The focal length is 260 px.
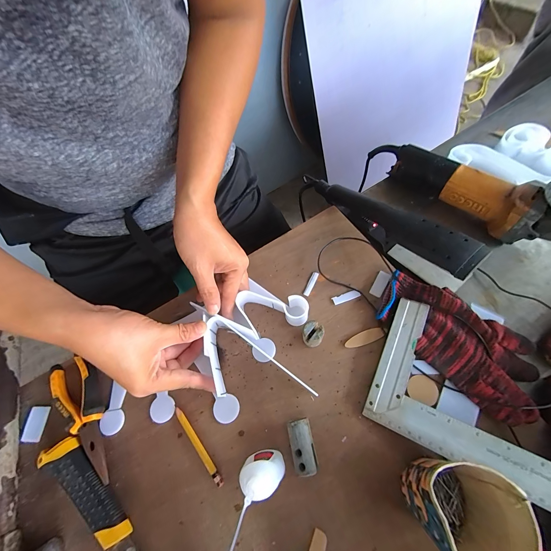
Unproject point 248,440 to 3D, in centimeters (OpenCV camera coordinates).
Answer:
(-3.1, 19.2, 30.1)

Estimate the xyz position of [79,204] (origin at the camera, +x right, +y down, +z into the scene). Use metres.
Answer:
(-0.246, -0.089, 0.324)

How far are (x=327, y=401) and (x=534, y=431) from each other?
0.220 metres

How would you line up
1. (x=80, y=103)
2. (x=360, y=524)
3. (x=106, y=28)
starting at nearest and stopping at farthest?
(x=106, y=28) < (x=80, y=103) < (x=360, y=524)

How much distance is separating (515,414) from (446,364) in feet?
0.243

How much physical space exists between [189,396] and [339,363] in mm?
194

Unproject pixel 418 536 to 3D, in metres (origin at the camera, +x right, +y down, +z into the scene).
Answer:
(0.138, 0.252, 0.251)

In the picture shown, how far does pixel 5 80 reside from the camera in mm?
174

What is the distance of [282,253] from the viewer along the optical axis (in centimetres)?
40.3

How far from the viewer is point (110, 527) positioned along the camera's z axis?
10.45 inches

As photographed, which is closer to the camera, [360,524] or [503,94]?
[360,524]

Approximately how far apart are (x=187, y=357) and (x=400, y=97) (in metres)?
1.455

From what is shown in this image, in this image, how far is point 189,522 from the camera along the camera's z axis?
274 mm

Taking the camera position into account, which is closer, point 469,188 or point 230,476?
point 230,476

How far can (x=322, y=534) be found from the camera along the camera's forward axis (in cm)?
25.9

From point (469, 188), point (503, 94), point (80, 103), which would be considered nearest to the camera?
point (80, 103)

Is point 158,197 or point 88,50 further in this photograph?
point 158,197

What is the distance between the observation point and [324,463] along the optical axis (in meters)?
0.283

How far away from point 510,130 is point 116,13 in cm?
55.7

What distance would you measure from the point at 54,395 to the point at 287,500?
30.5 cm

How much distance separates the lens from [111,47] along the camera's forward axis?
189mm

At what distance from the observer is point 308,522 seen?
10.44 inches

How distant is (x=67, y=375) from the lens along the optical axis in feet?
1.148
